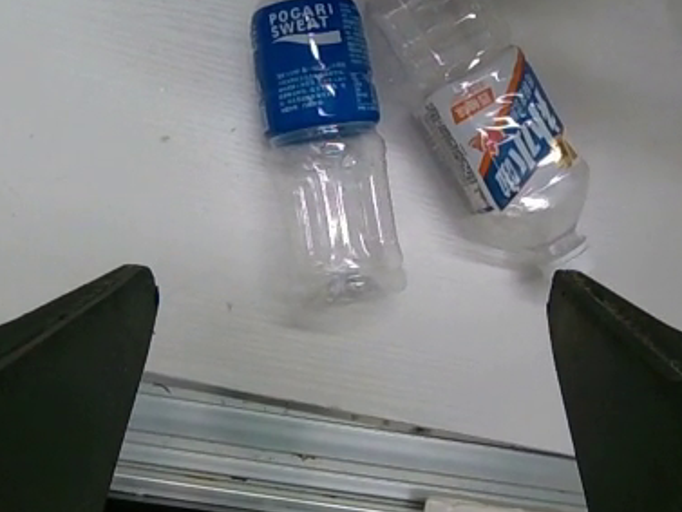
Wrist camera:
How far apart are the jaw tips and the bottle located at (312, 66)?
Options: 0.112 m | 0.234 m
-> 0.234 m
